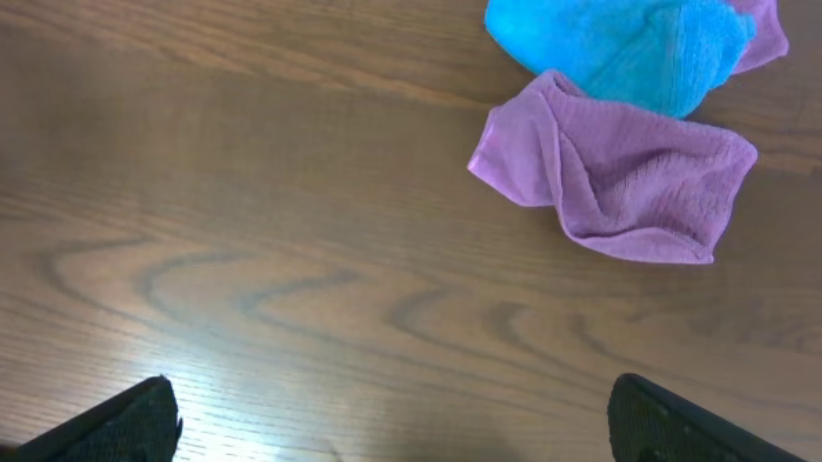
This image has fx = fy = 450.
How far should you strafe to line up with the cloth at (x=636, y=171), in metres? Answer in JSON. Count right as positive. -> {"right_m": 0.224}
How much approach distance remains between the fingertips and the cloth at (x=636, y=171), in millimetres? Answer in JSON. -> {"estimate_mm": 324}
